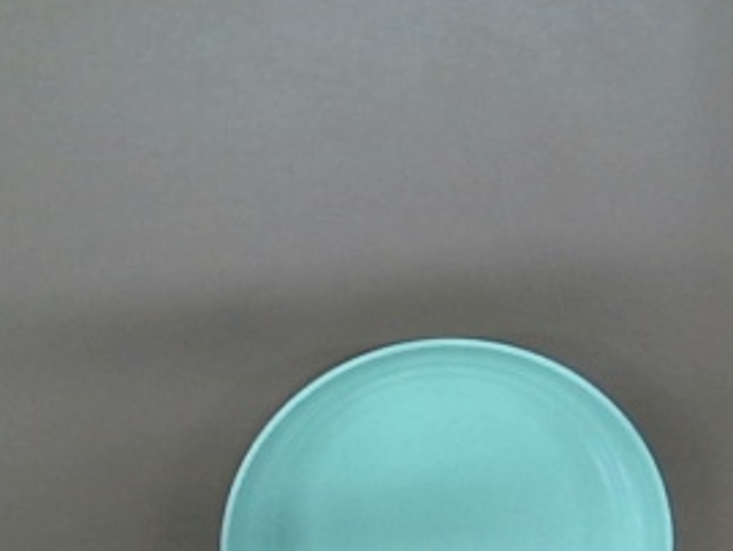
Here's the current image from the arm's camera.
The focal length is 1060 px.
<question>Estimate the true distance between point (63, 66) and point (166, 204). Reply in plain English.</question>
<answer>It's about 6.8 cm.</answer>
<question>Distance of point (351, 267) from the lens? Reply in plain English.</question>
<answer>Close to 45.6 cm.</answer>
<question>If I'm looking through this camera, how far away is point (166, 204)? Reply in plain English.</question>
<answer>Point (166, 204) sits about 45.4 cm away.</answer>
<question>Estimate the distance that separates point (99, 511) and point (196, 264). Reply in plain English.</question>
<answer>Straight line: 12.1 cm.</answer>
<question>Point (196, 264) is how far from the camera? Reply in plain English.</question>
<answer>Looks like 45.6 cm.</answer>
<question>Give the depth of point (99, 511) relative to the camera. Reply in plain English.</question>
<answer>Roughly 46.8 cm.</answer>
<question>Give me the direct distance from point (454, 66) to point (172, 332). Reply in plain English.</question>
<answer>I get 16.4 cm.</answer>
